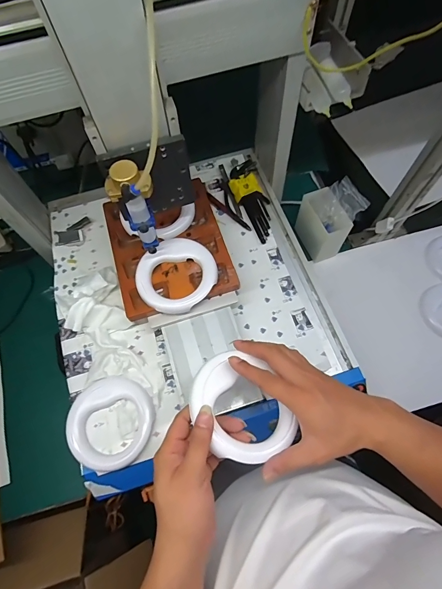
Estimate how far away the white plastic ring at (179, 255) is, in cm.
54.6
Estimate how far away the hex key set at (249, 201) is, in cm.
65.7
